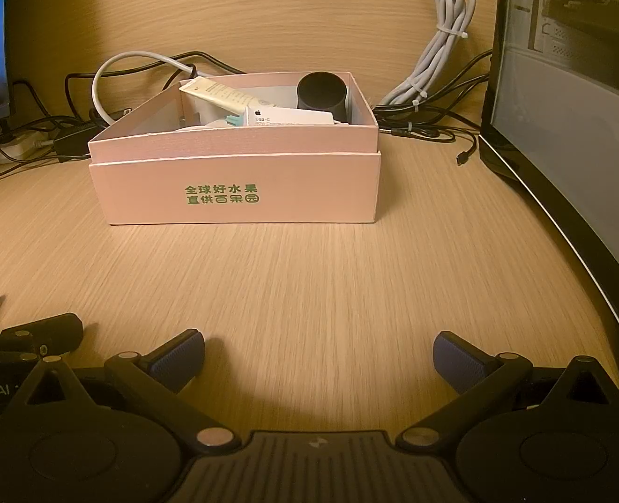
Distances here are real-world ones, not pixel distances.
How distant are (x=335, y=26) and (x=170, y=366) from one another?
1.296ft

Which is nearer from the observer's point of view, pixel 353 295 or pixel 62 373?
pixel 62 373

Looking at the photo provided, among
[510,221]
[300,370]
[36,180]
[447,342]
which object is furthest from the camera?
[36,180]

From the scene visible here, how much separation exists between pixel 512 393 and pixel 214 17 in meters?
0.454

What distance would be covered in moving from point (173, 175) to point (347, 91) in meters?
0.203

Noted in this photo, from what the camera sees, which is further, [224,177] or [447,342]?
[224,177]

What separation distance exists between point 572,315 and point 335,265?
143 millimetres

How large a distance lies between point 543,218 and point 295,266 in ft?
0.670

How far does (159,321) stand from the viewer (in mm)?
154

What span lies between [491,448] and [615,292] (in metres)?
0.162

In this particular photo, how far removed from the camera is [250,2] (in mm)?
334

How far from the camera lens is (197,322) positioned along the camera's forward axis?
158 millimetres

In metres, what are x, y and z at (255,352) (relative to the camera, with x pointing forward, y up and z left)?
(0.146, -0.044, 0.023)

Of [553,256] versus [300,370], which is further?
[553,256]

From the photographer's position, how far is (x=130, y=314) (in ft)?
0.522

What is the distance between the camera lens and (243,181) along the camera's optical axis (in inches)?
7.56

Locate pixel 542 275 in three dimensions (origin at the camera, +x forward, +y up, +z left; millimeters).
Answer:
(183, -15, -146)

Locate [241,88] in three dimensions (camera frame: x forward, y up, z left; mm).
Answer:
(336, 172, 73)

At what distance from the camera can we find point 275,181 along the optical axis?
0.627 ft

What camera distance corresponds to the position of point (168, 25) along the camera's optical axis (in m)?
0.350

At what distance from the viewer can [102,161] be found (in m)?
0.188

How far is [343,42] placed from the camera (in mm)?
357

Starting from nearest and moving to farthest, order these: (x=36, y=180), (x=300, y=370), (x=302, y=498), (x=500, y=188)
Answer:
(x=302, y=498)
(x=300, y=370)
(x=500, y=188)
(x=36, y=180)
